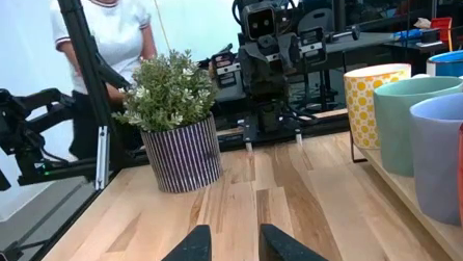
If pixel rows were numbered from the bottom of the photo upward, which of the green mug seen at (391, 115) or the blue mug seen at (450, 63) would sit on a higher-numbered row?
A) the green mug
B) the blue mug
B)
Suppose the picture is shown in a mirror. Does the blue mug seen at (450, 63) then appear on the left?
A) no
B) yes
B)
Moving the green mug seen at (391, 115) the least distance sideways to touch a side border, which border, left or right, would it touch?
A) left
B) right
B)
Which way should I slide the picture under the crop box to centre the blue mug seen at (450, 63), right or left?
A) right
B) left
B)
